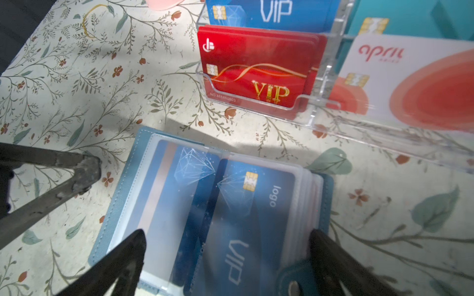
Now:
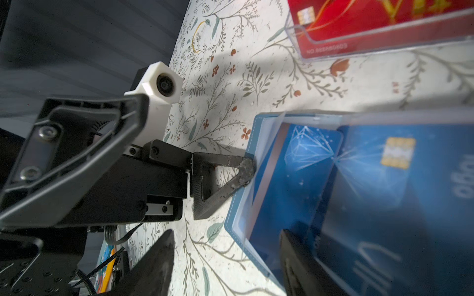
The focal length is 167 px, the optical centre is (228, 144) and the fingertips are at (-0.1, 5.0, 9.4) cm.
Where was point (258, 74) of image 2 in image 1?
[168, 95]
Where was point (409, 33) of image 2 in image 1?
[264, 108]
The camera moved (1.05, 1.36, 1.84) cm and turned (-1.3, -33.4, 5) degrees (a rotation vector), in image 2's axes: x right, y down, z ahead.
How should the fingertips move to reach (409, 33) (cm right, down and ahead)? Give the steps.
Match in image 1: (264, 108)
Lens distortion: small
Without the rotation = (264, 108) rotated by (1.3, 33.4, -5) degrees = (393, 79)
Parallax in y = 79 − 33 = 46 px
Pixels from centre = 79 − 144 = -65 px
Depth = (focal length × move down − pixels from centre × move ahead) / parallax = (167 × 1.36 − (-65) × 1.84) / 46 = (227.12 − (-119.6)) / 46 = 346.72 / 46 = 7.5 cm
Right of the camera ≈ 8.2 cm
Down from the camera ≈ -4.7 cm
From the fingertips = (right, down, depth) − fingertips = (8.2, -4.7, 7.5) − (-0.1, 5.0, 9.4) = (8.3, -9.7, -1.9) cm
If I closed now, would that point be between the fingertips? no
